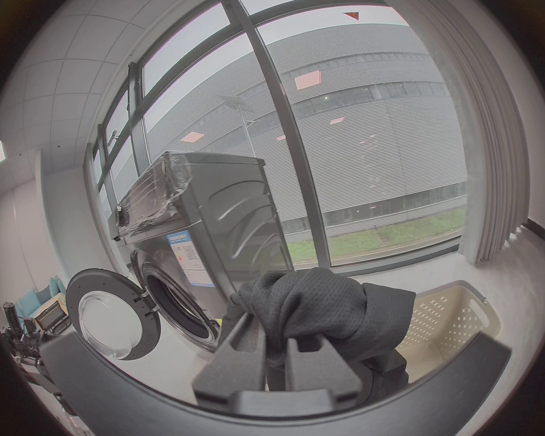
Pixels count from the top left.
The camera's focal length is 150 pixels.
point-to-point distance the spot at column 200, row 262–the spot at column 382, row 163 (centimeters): 94.7
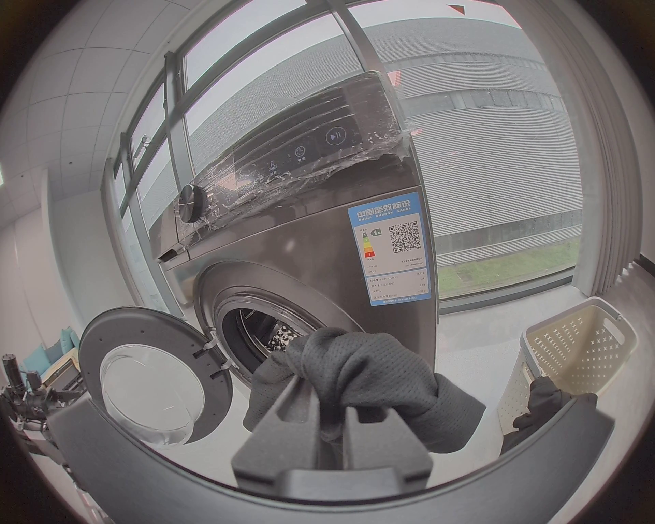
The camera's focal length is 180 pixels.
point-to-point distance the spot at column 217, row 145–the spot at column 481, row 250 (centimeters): 181.8
